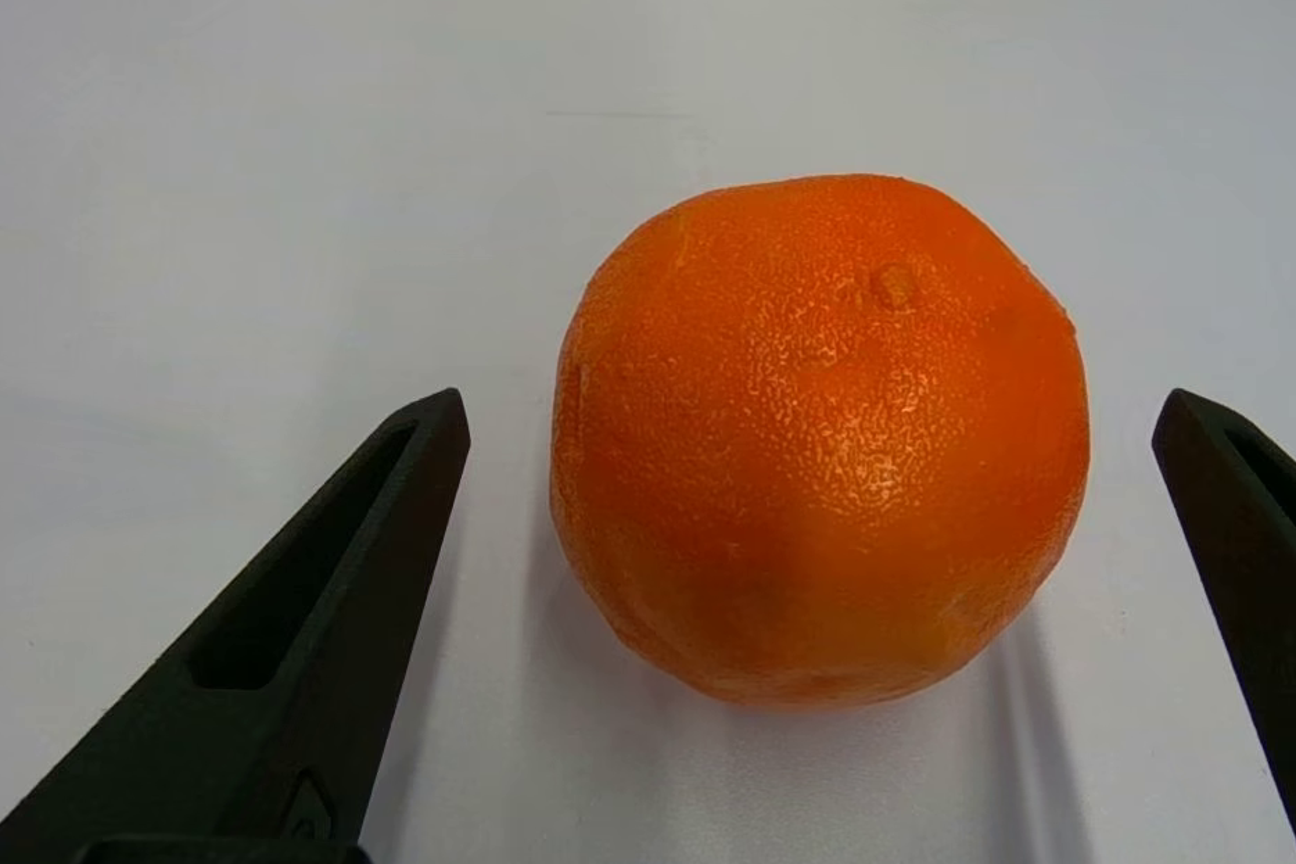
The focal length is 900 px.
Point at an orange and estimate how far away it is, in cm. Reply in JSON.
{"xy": [818, 413], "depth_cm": 10.0}
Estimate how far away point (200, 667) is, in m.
0.082
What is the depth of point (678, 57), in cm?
24.4
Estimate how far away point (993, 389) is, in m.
0.105
